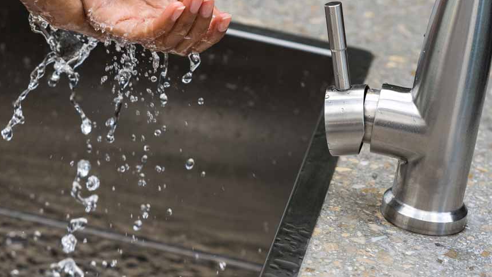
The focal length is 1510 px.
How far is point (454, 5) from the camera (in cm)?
84.5
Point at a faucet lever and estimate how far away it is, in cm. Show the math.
Location: (338, 44)
Opposite edges: (332, 1), (344, 90)
Apparent size = √((344 - 332)² + (90 - 1)²) = 90 px
True size ≈ 5.2 cm
Distance = focal length × true size / apparent size = 1510 × 5.2 / 90 = 87.2 cm
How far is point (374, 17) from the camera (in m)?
1.139
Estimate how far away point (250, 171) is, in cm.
109.9
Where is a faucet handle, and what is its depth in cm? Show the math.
Location: (342, 92)
Opposite edges: (333, 1), (347, 153)
Apparent size = √((347 - 333)² + (153 - 1)²) = 153 px
True size ≈ 8.8 cm
Distance = focal length × true size / apparent size = 1510 × 8.8 / 153 = 86.8 cm
